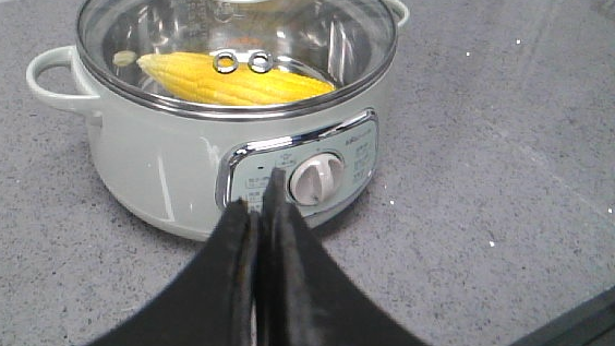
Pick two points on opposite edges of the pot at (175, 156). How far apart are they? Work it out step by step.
Physical size: about 23.4 cm
Edge pixels: (77, 23), (378, 158)
Apparent size = sqrt((378 - 77)^2 + (158 - 23)^2) = 330 px
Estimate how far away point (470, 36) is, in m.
0.674
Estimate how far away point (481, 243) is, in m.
0.415
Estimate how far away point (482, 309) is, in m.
0.371
